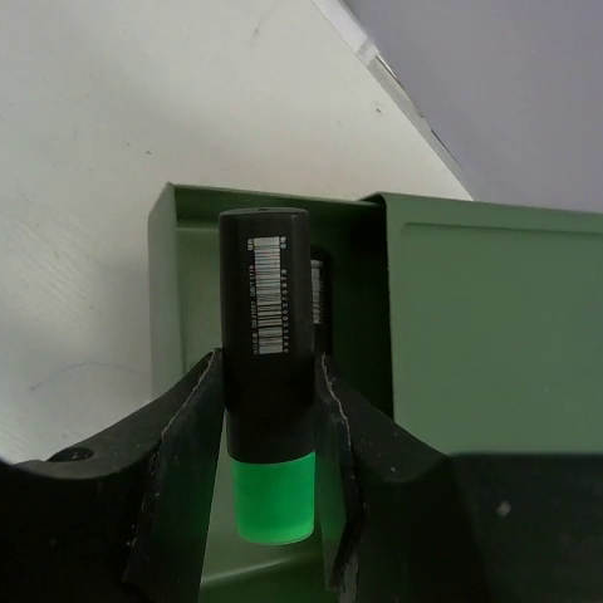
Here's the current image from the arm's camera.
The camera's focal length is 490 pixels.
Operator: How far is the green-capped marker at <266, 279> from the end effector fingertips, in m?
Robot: 0.026 metres.
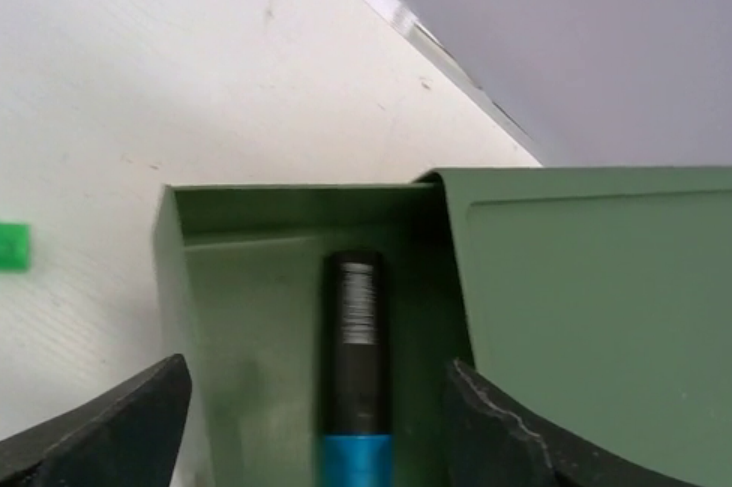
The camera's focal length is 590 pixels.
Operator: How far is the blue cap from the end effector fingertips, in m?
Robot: 0.091 metres.
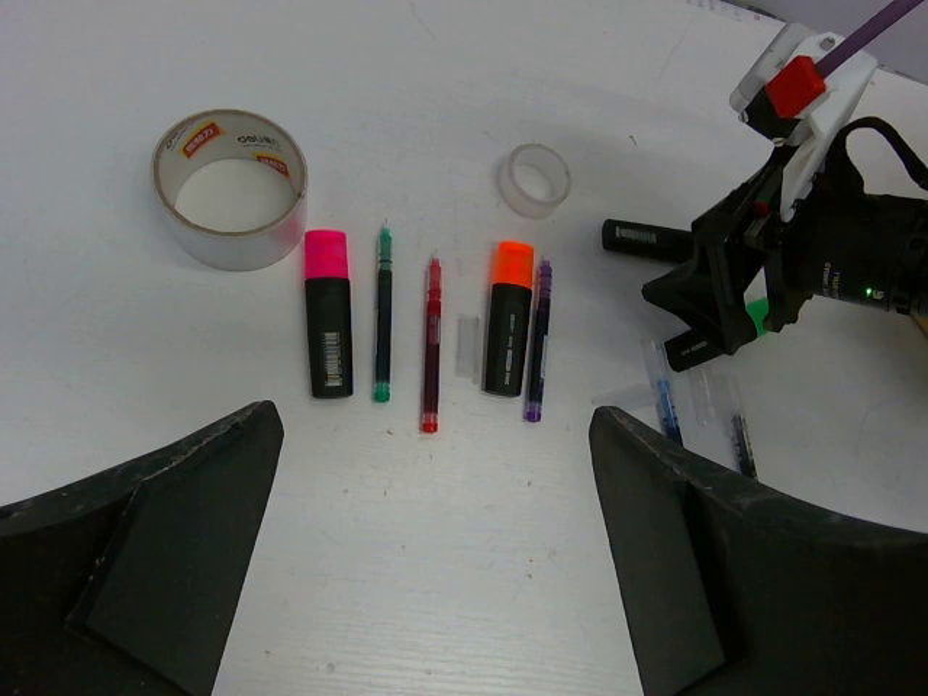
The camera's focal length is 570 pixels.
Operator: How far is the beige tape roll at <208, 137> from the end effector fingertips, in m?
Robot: 0.280 metres.
